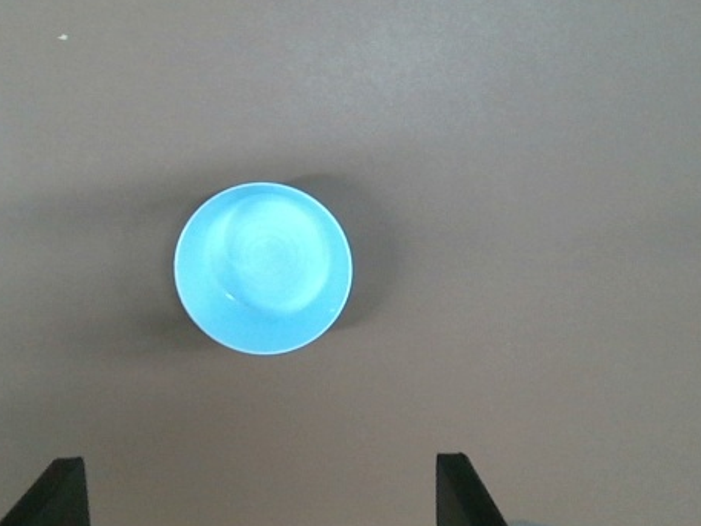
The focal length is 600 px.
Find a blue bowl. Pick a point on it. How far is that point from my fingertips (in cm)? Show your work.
Where the fingertips would meet: at (262, 466), depth ≈ 16.4 cm
Blue bowl: at (263, 267), depth ≈ 44.8 cm
Forward = object depth − fingertip depth = 44.8 − 16.4 = 28.4 cm
Right of the fingertips ≈ -1.8 cm
Down from the fingertips ≈ -4.7 cm
Total distance = √(forward² + right² + down²) = √(28.4² + (-1.8)² + (-4.7)²) = 28.8 cm
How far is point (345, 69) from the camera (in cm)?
41.7
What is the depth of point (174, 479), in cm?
49.1
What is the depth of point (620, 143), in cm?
42.3
